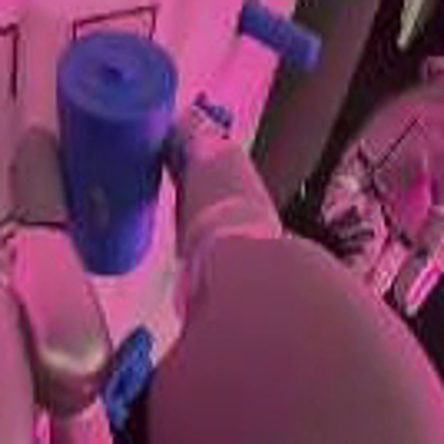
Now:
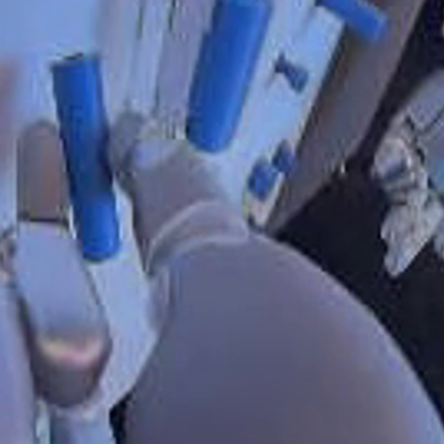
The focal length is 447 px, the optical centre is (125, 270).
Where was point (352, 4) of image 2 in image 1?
[286, 32]
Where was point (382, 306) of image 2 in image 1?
hidden
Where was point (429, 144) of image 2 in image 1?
[385, 178]
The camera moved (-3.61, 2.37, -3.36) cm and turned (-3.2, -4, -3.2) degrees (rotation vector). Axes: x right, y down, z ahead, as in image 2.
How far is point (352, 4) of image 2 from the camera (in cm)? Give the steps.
Same point in image 1: (286, 32)
Lens distortion: too large to triangulate
Depth by eye ≈ 22.7 cm
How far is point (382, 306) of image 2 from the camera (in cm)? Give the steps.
Same point in image 1: hidden, so can't triangulate
Depth by eye ≈ 100.9 cm
